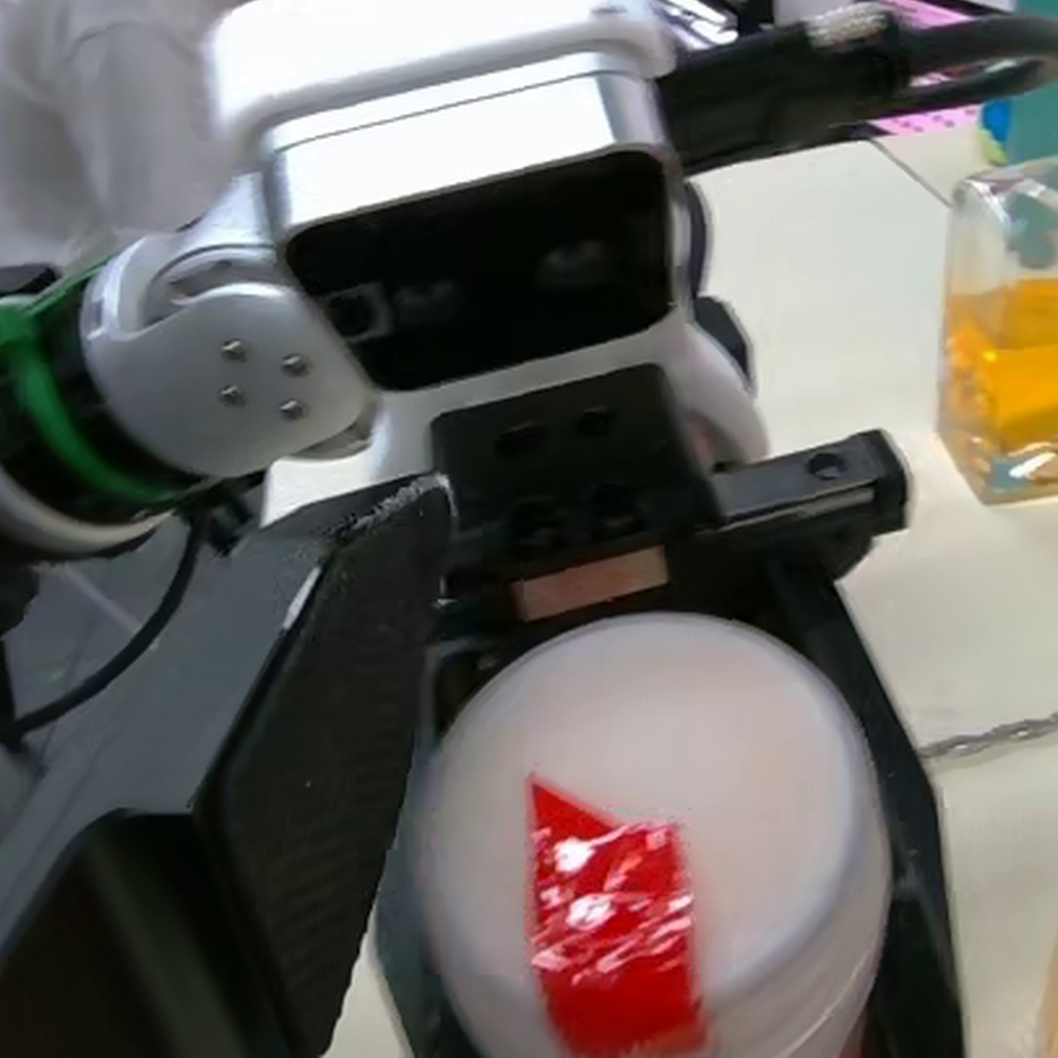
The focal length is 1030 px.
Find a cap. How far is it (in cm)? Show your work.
Position in the image: (626, 850)
Opposite edges: (418, 835), (884, 835)
Size in the image = 884 - 418 = 466 px
Physical size ~ 3.9 cm
Depth = focal length * physical size / size in the image = 1030 * 3.9 / 466 = 8.6 cm
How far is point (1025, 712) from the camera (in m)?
0.323
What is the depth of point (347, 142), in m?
0.104
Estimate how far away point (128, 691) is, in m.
0.063
